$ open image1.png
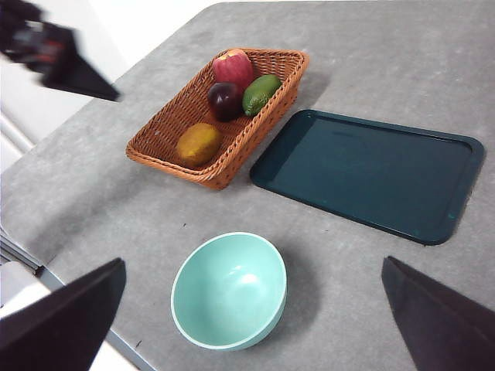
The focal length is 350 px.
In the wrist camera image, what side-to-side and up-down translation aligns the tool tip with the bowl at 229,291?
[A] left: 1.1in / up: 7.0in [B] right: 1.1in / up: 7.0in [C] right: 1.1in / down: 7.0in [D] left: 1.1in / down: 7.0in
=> D
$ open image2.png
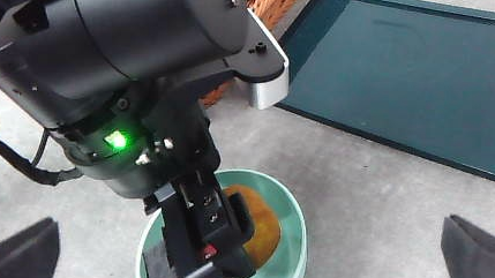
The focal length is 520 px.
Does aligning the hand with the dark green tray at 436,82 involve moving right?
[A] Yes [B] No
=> A
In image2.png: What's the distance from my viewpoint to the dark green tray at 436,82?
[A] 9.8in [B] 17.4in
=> B
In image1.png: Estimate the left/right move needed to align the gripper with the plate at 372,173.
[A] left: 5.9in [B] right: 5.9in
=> B
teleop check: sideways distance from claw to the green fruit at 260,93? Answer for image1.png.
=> right: 0.4in
